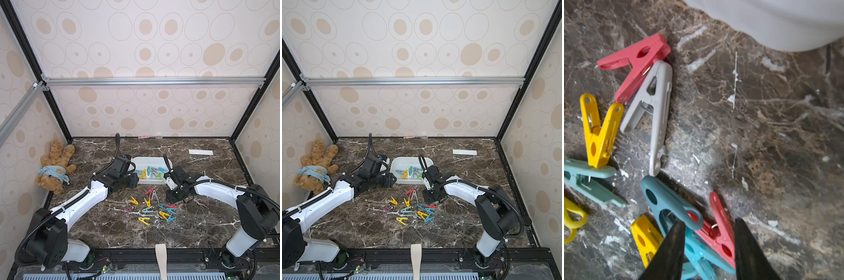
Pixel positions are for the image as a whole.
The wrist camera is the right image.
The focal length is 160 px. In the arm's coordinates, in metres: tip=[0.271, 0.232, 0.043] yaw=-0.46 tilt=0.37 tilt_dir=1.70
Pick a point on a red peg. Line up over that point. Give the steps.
Red peg: at (635, 63)
Going straight down, the gripper lands at: (715, 207)
Offset right in the picture ~ -0.057 m
Offset up in the picture ~ 0.095 m
Picture right, in the arm's axes = (cos(yaw), sin(yaw)) = (cos(-0.46), sin(-0.46)) = (0.896, -0.444)
Picture up, in the arm's axes = (-sin(yaw), cos(yaw)) = (0.444, 0.896)
Move = offset right * picture right + offset up * picture up = -0.057 * (0.896, -0.444) + 0.095 * (0.444, 0.896) = (-0.009, 0.110) m
Goal = tip + move = (0.271, 0.232) + (-0.009, 0.110) = (0.262, 0.342) m
Distance to move = sqrt((-0.009)**2 + 0.110**2) = 0.110 m
Lined up to begin with (within 0.02 m)? 0.110 >= 0.02, so no
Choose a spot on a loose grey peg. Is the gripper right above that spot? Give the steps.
Loose grey peg: at (655, 109)
Going straight down, the gripper lands at: (715, 207)
Offset right in the picture ~ -0.043 m
Offset up in the picture ~ 0.066 m
Picture right, in the arm's axes = (cos(yaw), sin(yaw)) = (cos(-0.46), sin(-0.46)) = (0.896, -0.444)
Picture up, in the arm's axes = (-sin(yaw), cos(yaw)) = (0.444, 0.896)
Move = offset right * picture right + offset up * picture up = -0.043 * (0.896, -0.444) + 0.066 * (0.444, 0.896) = (-0.009, 0.078) m
Goal = tip + move = (0.271, 0.232) + (-0.009, 0.078) = (0.262, 0.310) m
Distance to move = sqrt((-0.009)**2 + 0.078**2) = 0.079 m
Lined up (within 0.02 m)? 0.079 >= 0.02, so no
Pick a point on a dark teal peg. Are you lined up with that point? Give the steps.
Dark teal peg: at (669, 201)
Going straight down, the gripper lands at: (715, 207)
Offset right in the picture ~ -0.035 m
Offset up in the picture ~ 0.001 m
Picture right, in the arm's axes = (cos(yaw), sin(yaw)) = (cos(-0.46), sin(-0.46)) = (0.896, -0.444)
Picture up, in the arm's axes = (-sin(yaw), cos(yaw)) = (0.444, 0.896)
Move = offset right * picture right + offset up * picture up = -0.035 * (0.896, -0.444) + 0.001 * (0.444, 0.896) = (-0.031, 0.016) m
Goal = tip + move = (0.271, 0.232) + (-0.031, 0.016) = (0.240, 0.248) m
Distance to move = sqrt((-0.031)**2 + 0.016**2) = 0.035 m
Lined up (within 0.02 m)? 0.035 >= 0.02, so no
